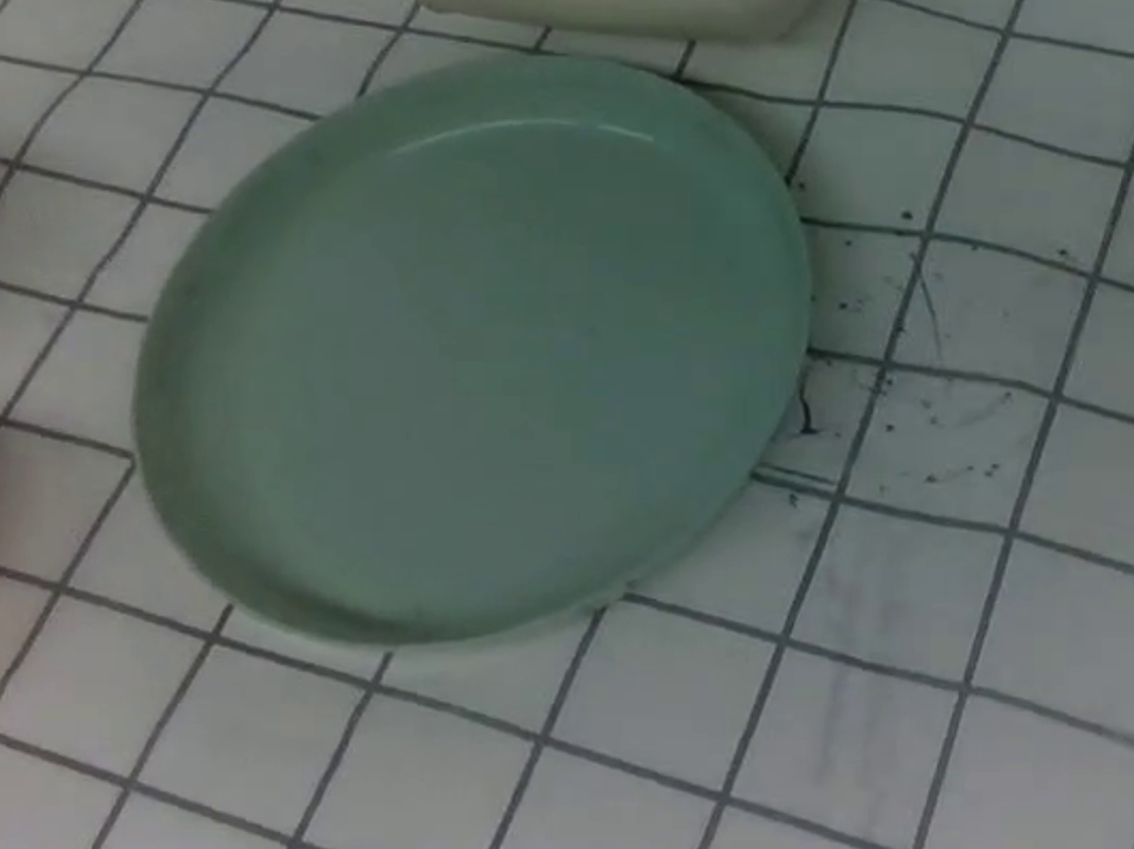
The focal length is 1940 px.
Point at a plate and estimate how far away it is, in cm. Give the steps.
Pixel: (484, 304)
Opposite edges: (139, 470), (803, 236)
Apparent span = √((803 - 139)² + (470 - 236)²) = 704 px
Real span ≈ 18.8 cm
Distance = focal length × real span / apparent span = 1940 × 18.8 / 704 = 51.8 cm
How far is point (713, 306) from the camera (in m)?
0.537
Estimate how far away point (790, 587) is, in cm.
49.0
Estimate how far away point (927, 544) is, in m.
0.490
